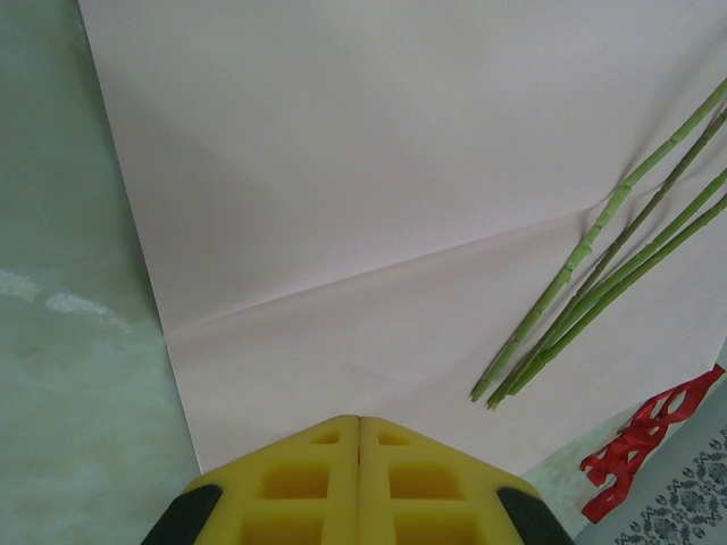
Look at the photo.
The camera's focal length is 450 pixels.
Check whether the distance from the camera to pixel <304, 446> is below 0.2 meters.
Yep.
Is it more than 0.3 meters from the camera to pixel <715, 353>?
Yep.
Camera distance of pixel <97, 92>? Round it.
0.10 meters.
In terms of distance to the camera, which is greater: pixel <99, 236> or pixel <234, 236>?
Pixel <234, 236>.
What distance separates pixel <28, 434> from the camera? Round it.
0.14 meters.
